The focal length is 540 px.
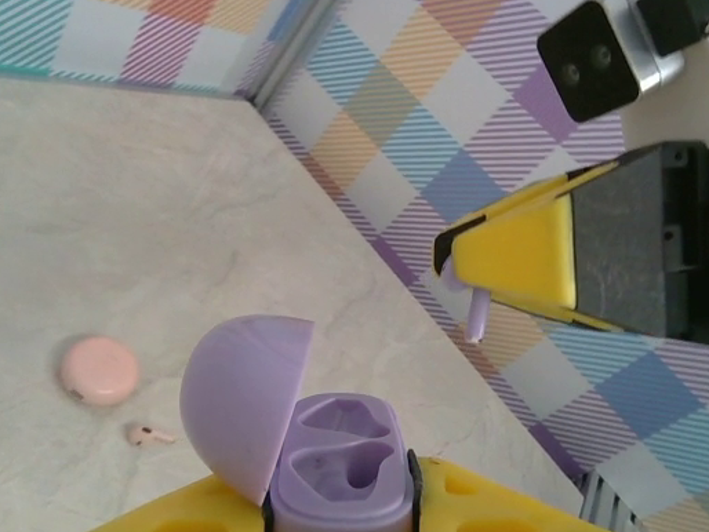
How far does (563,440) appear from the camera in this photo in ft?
2.435

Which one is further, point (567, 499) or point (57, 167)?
point (567, 499)

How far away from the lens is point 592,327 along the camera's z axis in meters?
0.199

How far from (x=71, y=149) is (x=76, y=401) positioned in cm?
26.6

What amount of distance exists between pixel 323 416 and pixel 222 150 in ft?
2.040

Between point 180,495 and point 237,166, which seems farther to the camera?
point 237,166

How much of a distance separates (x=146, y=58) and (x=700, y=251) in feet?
2.149

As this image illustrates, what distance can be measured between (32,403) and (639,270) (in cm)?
33.8

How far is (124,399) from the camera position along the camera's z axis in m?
0.356

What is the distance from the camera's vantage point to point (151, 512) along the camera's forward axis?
0.068m

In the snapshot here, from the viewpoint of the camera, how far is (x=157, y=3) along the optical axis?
61.3 cm

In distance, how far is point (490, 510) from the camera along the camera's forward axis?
0.069 m

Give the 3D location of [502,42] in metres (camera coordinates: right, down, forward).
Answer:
(0.186, -0.281, 0.695)

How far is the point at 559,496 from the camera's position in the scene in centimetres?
62.8

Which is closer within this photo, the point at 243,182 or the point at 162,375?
the point at 162,375

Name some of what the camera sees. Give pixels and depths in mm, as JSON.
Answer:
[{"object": "purple charging case", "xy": [341, 509], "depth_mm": 67}, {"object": "pink earbud", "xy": [151, 434], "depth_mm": 346}]

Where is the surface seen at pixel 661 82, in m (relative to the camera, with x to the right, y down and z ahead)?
(0.110, -0.066, 0.199)

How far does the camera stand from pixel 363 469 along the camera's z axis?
81mm
